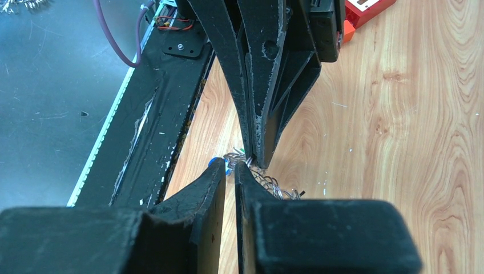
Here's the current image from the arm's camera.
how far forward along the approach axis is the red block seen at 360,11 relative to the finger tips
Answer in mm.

312 mm in the pointing direction.

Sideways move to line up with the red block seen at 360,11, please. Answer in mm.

194 mm to the right, approximately.

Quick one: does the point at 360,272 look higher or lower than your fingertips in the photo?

The point at 360,272 is lower in the photo.

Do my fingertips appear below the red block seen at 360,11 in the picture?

Yes.

